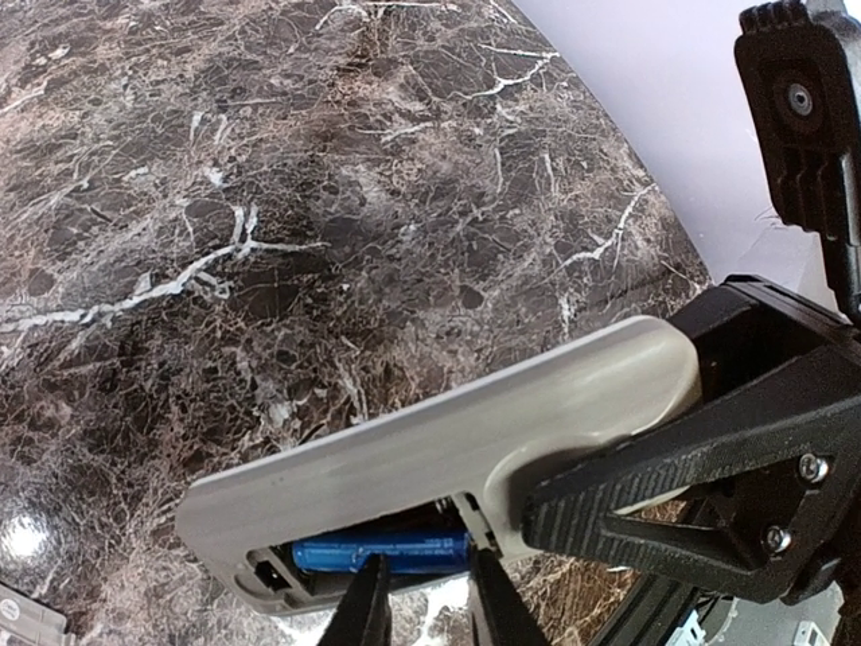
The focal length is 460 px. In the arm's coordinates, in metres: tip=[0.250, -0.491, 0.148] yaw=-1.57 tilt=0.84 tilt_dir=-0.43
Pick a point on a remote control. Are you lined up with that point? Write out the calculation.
Remote control: at (444, 446)
Going straight down, the gripper lands at: (430, 569)
Error right in the image ≈ -0.003 m
Error up in the image ≈ 0.028 m
Image right, in the arm's axes = (cos(yaw), sin(yaw)) = (cos(-1.57), sin(-1.57)) = (0.001, -1.000)
Image up, in the arm's axes = (-sin(yaw), cos(yaw)) = (1.000, 0.001)
Move = error right × image right + error up × image up = -0.003 × (0.001, -1.000) + 0.028 × (1.000, 0.001) = (0.028, 0.003) m
Target = tip + move = (0.250, -0.491) + (0.028, 0.003) = (0.278, -0.488) m
Length of the move = √(0.028² + 0.003²) = 0.028 m
Lined up (within 0.02 m)? 0.028 ≥ 0.02, so no
